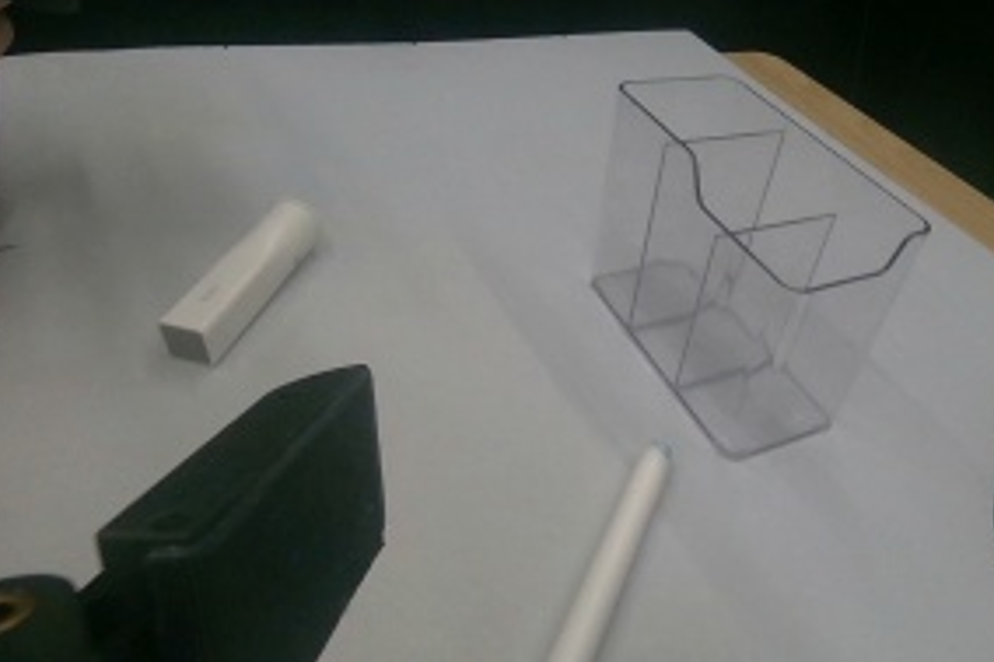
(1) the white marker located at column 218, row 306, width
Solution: 23 mm
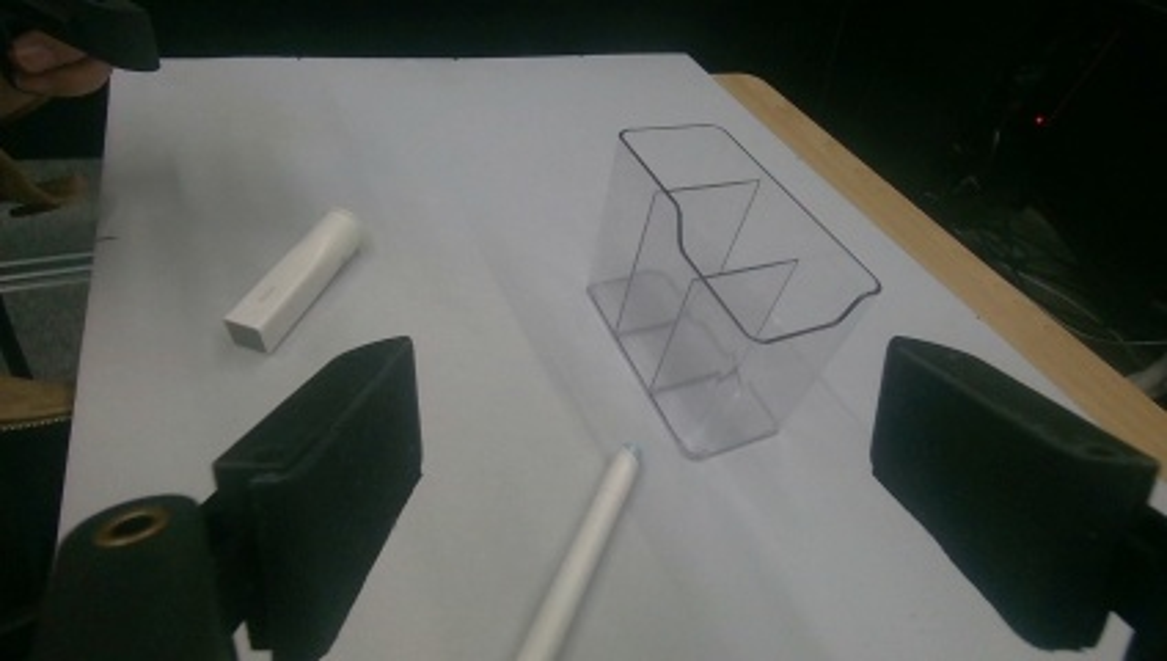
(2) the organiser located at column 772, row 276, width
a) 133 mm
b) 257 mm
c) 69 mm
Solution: a
